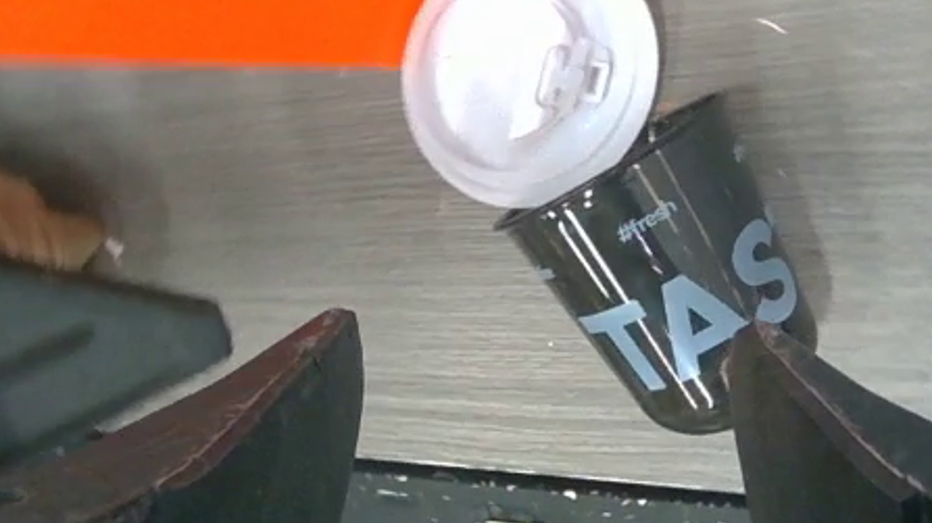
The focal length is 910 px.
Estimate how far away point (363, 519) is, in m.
0.42
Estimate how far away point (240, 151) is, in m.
0.41
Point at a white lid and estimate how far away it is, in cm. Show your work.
Position in the image: (532, 42)
Opposite edges: (412, 128), (649, 10)
Size in pixels = √((649 - 412)² + (128 - 10)²) = 265 px
Actual size ≈ 9.0 cm
Depth = focal length × actual size / size in pixels = 910 × 9.0 / 265 = 30.9 cm
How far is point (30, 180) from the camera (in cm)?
46.3
